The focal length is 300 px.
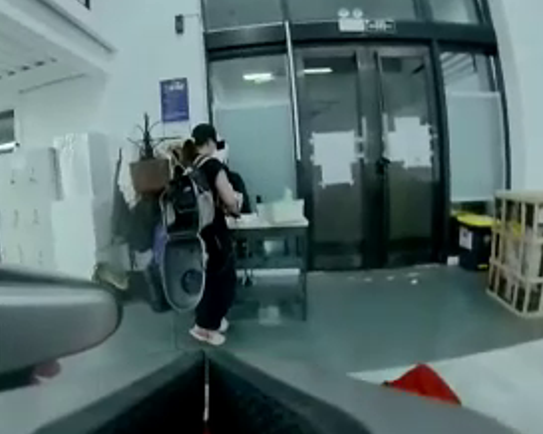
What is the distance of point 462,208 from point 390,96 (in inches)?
57.23

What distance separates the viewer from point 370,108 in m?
3.10

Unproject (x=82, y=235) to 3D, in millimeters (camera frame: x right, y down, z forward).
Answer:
(-1691, 188, 2365)

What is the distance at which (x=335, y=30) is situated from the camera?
290.3cm

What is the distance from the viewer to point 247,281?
2966 mm

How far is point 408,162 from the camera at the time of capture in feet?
10.44

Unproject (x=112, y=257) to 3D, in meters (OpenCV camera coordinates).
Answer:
(-1.464, 0.398, 2.527)

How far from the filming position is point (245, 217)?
7.826 feet

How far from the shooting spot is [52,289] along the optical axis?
0.09 meters

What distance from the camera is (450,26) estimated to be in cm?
293.1

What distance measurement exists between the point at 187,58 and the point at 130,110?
77.6 cm

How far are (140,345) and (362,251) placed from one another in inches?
95.08

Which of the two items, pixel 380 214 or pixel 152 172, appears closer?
pixel 152 172

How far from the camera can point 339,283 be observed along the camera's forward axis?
3.01 meters

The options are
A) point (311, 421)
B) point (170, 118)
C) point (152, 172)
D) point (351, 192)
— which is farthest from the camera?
point (351, 192)

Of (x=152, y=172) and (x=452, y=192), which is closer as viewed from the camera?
(x=152, y=172)

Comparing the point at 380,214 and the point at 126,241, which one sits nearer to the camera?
the point at 126,241

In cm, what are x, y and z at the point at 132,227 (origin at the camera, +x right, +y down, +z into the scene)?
(-122.4, 10.6, 246.7)

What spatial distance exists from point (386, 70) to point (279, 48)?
3.851 feet

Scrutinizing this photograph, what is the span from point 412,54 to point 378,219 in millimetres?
1840

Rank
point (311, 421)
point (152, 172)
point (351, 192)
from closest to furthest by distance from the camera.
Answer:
point (311, 421)
point (152, 172)
point (351, 192)

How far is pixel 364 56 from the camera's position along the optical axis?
300.9 cm

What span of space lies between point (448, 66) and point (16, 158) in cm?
474.8
